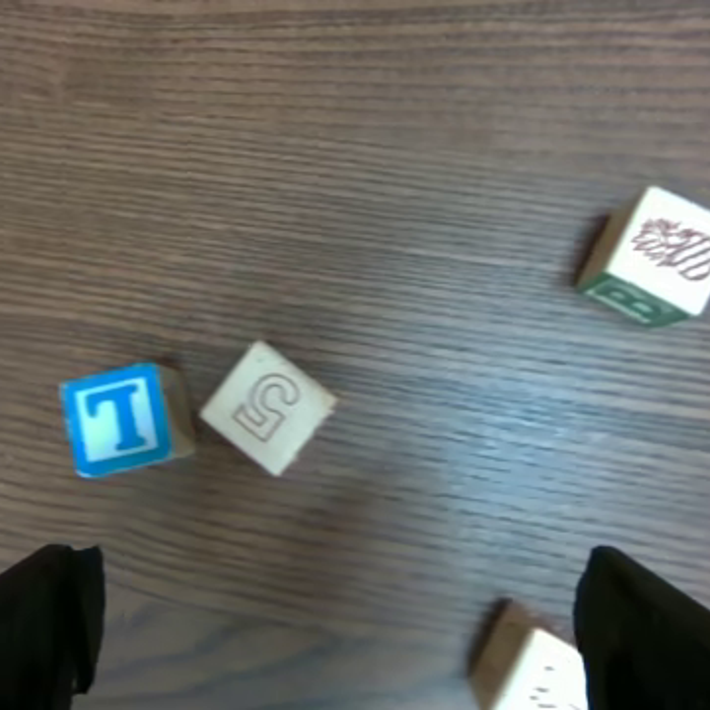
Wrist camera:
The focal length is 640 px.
The gripper tips — how far from the pale cube at x=533, y=667, in m?
0.127

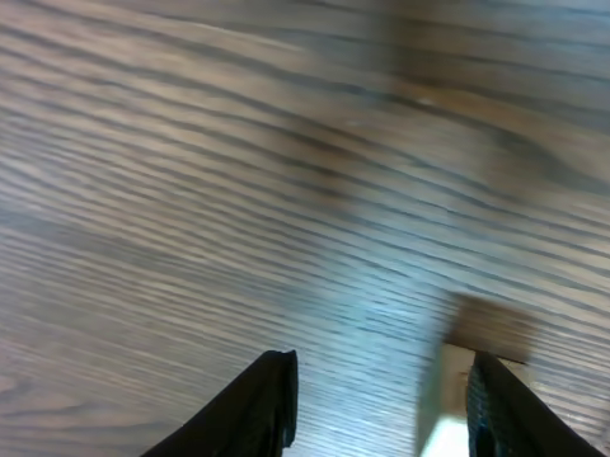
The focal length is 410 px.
The gripper tips — how far from the pale cube at x=445, y=413, in m?
0.032

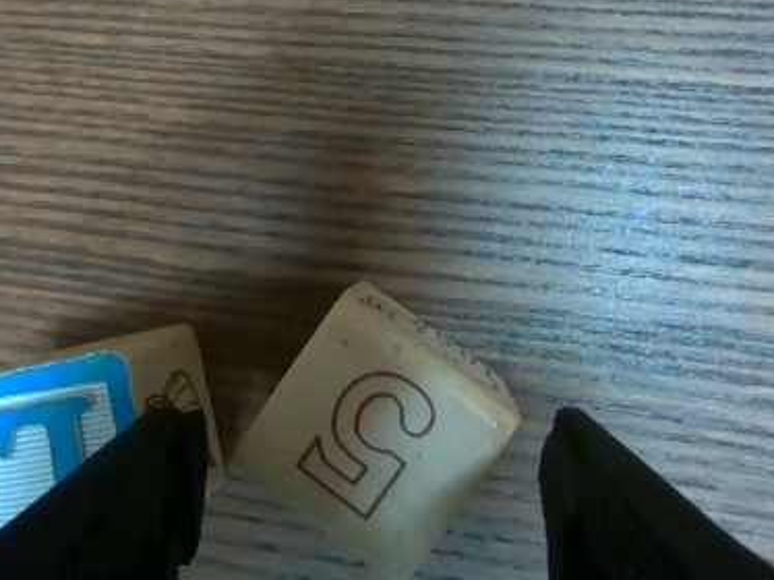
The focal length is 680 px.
The gripper tips — how far from the pale cube at x=379, y=436, in m?
0.007

